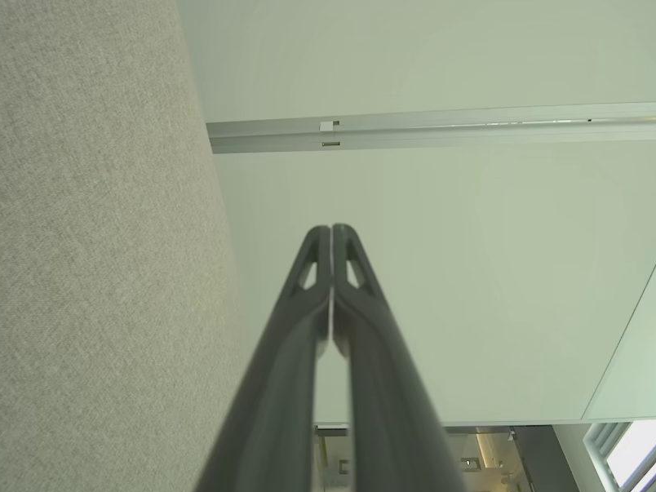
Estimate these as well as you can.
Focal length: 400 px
Please tell me whether point x=188, y=314 or point x=113, y=433 is farther from the camera.
Point x=188, y=314
Report the depth value at point x=514, y=227.
81.9 centimeters
Quick one: depth of point x=210, y=411?
39.3 centimeters
